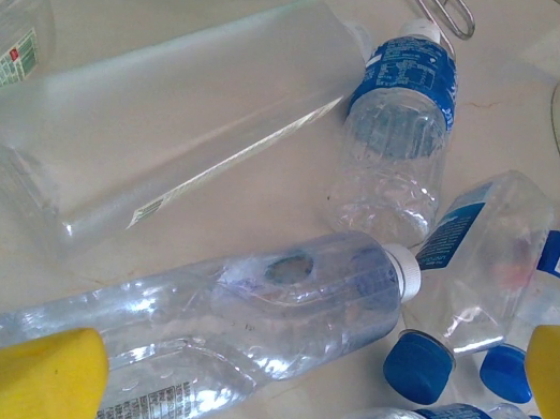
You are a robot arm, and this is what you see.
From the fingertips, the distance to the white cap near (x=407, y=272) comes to 12.9 cm.
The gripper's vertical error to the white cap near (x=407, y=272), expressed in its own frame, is 5.7 cm down.
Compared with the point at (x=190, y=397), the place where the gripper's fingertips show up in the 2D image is higher.
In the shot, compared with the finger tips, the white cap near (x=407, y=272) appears higher.
